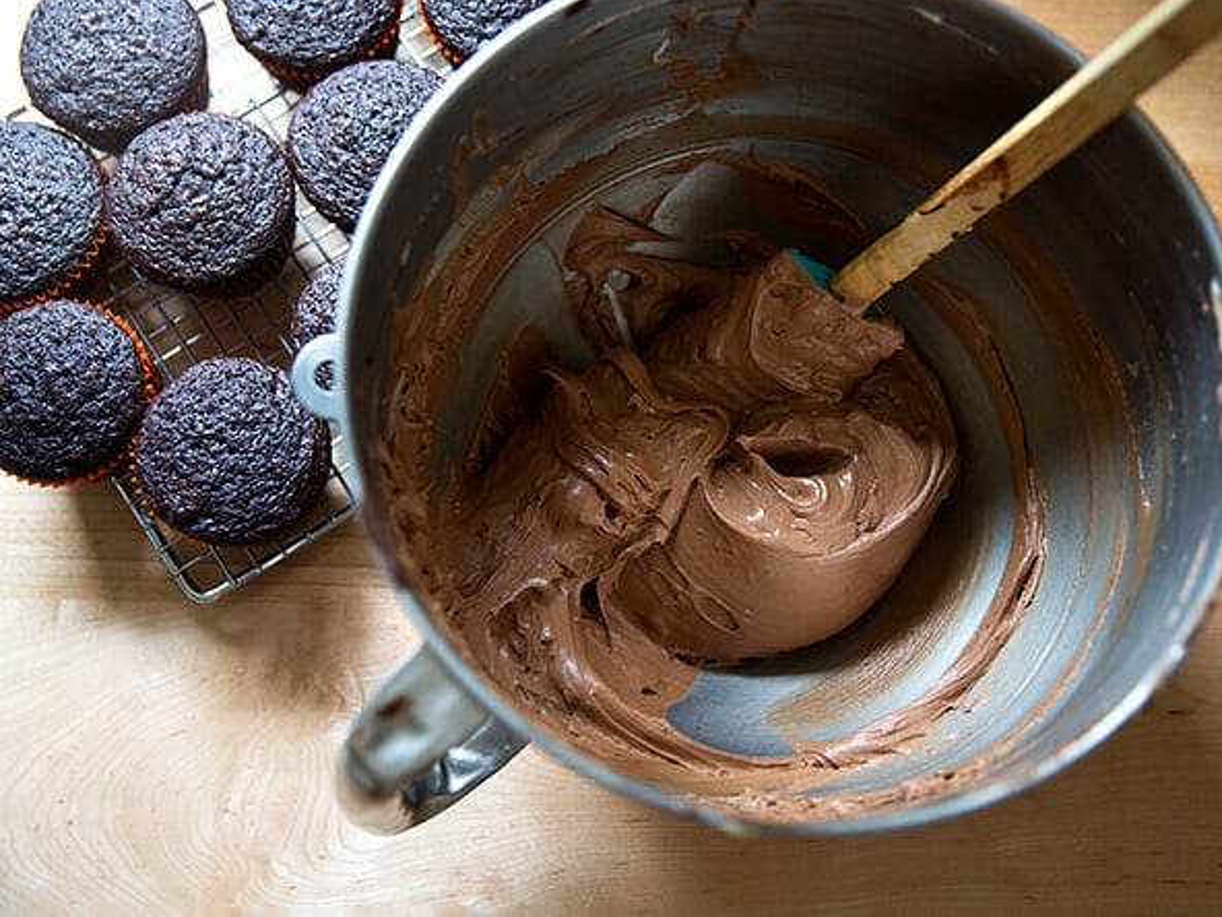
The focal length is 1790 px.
<question>Any idea how wide the chocolate cupcake crumb on rack at pixel [232, 453] is? No need to be exact.</question>
<answer>About 6 centimeters.</answer>
<question>What's the minimum gripper opening that fits around the bowl handle at pixel [417, 748]? No need to be exact.</question>
<answer>Probably around 3 centimeters.</answer>
